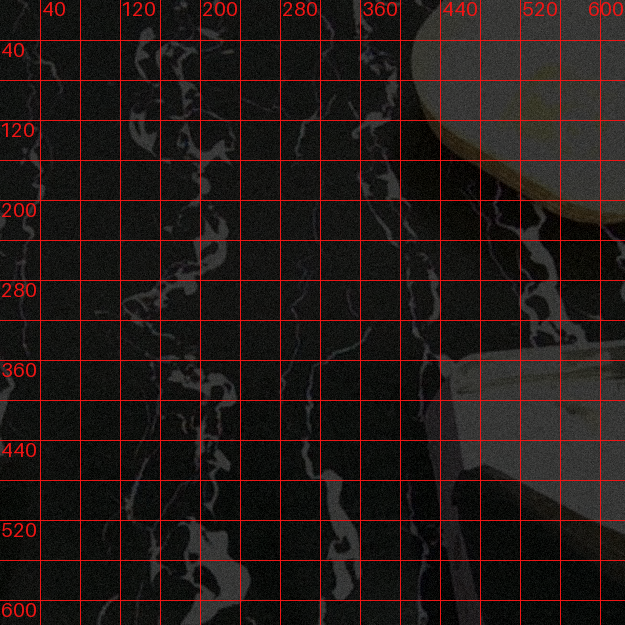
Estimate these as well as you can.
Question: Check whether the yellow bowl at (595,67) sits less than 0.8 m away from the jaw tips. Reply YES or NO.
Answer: YES

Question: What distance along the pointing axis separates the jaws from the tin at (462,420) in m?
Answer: 0.081 m in the pointing direction.

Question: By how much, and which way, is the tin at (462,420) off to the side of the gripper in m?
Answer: Roughly 0.075 m right.

